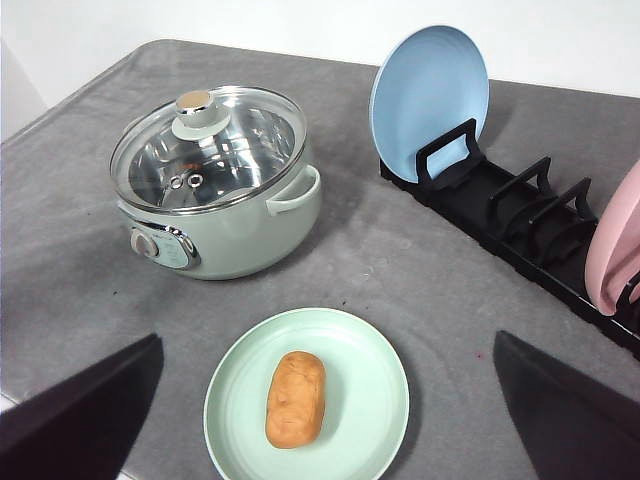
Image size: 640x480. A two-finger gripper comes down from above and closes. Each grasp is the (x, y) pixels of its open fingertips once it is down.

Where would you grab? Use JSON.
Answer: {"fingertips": [[262, 401], [336, 403]]}

